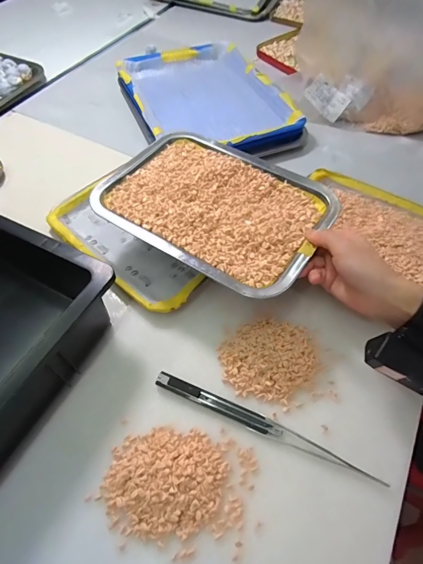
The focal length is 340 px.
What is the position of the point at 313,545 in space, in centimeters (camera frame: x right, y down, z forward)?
(8.8, 22.7, 29.6)

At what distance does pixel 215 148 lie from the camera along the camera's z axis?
0.468m

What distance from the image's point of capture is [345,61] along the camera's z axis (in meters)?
0.604

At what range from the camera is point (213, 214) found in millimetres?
402

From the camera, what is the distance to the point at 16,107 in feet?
2.180

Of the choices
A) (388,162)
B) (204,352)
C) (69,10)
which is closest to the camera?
(204,352)

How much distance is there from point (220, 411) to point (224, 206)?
0.233 metres

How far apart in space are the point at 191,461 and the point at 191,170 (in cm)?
33.0

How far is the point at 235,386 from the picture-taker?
360 mm

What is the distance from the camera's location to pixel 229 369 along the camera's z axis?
37.0 cm

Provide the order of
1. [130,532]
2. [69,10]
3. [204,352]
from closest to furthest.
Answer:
[130,532]
[204,352]
[69,10]

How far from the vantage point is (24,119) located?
64.3 centimetres

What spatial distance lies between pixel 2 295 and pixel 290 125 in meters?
0.514

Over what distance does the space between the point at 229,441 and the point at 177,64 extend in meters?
0.710

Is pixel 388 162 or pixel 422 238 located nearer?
pixel 422 238

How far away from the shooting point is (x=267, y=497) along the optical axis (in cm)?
31.3

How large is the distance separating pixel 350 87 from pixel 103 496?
69.1 cm

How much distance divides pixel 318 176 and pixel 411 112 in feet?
0.830

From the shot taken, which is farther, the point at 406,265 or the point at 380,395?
the point at 406,265

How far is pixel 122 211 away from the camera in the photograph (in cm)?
40.0

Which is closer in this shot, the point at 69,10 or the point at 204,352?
the point at 204,352

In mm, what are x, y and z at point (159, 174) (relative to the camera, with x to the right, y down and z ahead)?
(-66, -136, 436)

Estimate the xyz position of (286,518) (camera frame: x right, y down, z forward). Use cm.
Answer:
(6.7, 21.1, 30.6)
